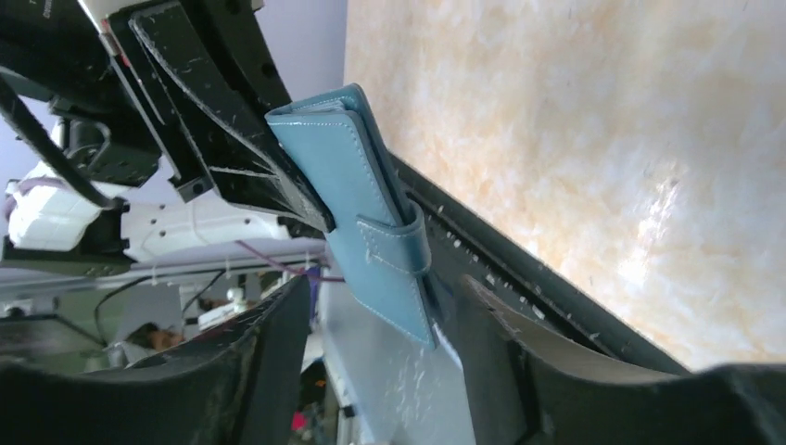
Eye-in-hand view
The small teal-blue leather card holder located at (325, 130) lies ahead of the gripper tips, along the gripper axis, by 38 mm.
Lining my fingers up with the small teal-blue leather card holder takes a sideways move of 20 mm left.
